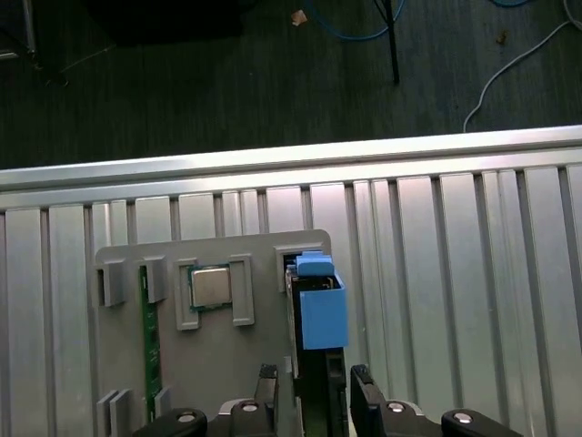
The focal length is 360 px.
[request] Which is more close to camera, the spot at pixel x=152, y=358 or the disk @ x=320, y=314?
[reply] disk @ x=320, y=314
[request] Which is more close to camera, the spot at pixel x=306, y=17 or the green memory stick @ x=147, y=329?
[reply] green memory stick @ x=147, y=329
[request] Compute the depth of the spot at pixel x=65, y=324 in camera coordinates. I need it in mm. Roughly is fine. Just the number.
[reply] 310
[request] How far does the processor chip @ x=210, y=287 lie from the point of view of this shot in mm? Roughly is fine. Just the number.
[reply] 298
